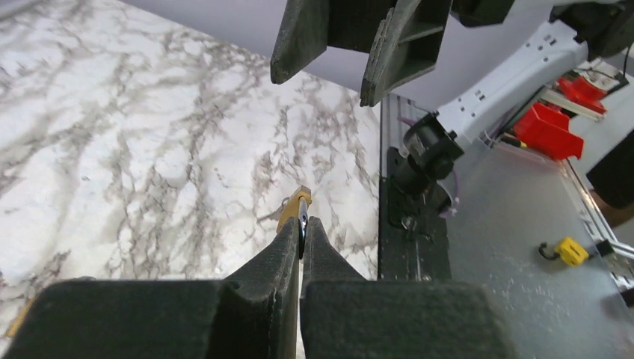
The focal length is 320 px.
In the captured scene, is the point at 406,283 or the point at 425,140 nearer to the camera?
the point at 406,283

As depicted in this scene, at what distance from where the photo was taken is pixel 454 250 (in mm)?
548

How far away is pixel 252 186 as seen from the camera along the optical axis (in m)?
0.499

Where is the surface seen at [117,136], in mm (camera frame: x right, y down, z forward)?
(-300, -69, 475)

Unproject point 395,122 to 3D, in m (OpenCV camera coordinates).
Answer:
(0.174, -0.140, 0.745)

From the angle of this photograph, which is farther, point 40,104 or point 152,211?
point 40,104

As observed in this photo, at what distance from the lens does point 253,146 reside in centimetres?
55.3

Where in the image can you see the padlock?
(297, 206)

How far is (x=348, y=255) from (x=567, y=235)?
1.730 feet

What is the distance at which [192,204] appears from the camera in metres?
0.445

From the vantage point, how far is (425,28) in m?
0.186

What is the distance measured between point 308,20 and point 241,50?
61.6 cm

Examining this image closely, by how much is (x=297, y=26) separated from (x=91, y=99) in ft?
1.588

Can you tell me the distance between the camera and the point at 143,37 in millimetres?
644

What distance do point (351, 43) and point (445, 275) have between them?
0.412 m

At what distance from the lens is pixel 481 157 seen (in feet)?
2.522

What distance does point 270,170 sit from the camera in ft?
1.746

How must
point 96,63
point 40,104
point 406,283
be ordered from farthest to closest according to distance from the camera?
point 96,63 → point 40,104 → point 406,283
